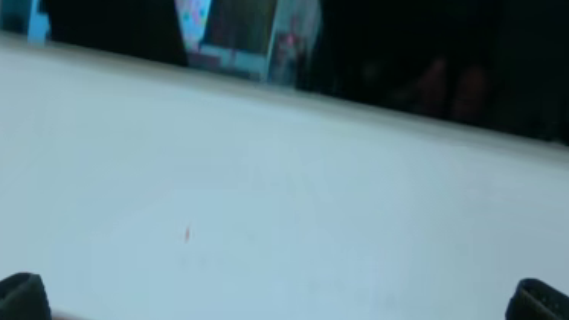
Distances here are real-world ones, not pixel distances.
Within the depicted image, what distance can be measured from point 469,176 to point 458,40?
17.2 cm

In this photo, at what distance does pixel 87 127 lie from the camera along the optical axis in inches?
27.30

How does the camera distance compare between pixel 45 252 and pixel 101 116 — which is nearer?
pixel 101 116

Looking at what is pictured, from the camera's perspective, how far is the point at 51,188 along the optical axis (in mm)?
716

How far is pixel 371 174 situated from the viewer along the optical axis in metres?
0.64

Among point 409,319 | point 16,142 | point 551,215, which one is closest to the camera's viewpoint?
point 551,215

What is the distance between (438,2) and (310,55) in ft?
0.58

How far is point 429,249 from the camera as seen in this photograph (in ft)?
2.12

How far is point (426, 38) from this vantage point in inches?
24.86

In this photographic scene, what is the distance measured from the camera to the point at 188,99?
665 mm

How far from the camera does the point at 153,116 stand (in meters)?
0.68

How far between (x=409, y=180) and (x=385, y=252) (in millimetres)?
99

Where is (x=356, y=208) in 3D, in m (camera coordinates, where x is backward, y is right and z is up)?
(-0.651, 0.093, -0.061)

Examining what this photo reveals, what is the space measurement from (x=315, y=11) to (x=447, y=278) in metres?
0.39

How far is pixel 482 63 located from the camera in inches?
24.63

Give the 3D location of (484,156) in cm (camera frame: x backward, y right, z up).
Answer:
(-61.8, 24.7, 0.5)

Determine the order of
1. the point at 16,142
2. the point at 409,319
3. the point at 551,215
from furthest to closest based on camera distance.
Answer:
the point at 16,142, the point at 409,319, the point at 551,215

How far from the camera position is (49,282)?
74.0cm

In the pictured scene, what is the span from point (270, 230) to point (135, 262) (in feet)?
0.67

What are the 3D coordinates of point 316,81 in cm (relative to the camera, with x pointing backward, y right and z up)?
(-66.1, 4.3, 10.6)

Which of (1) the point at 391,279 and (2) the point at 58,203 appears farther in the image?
(2) the point at 58,203

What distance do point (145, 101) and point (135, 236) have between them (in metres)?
0.19

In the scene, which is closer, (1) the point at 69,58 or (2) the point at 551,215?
(2) the point at 551,215
